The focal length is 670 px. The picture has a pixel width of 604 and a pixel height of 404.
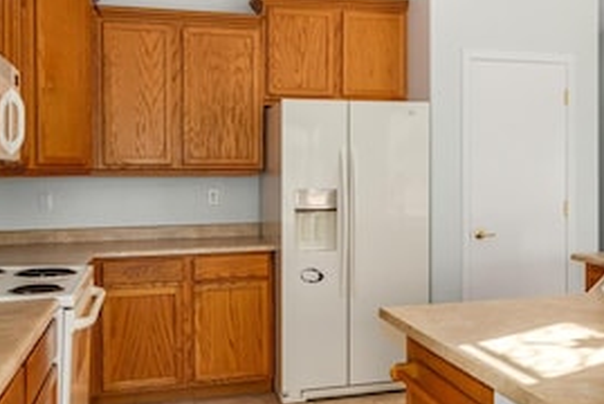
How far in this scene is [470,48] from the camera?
13.3 ft

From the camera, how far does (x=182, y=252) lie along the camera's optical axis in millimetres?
3855

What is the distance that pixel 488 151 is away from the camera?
410 cm

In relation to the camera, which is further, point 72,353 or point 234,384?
point 234,384

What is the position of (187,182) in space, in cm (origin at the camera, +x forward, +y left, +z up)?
(447, 73, 13)

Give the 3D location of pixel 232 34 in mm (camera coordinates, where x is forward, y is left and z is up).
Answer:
(4146, 414, 1027)

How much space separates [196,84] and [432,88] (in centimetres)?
143

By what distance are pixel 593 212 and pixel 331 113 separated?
189cm

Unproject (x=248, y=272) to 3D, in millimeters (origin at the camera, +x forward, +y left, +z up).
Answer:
(3958, 301, -409)

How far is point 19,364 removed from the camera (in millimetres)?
1799

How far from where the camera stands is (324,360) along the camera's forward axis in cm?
390

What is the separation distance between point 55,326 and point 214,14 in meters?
2.33

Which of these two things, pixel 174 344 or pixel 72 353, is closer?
pixel 72 353

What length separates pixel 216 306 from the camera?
3935mm

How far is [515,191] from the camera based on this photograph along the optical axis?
13.6 ft

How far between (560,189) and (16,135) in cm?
315

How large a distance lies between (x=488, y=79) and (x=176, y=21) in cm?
194

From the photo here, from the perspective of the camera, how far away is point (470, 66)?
13.3 ft

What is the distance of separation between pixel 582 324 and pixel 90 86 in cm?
314

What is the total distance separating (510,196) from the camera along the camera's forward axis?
4.14m
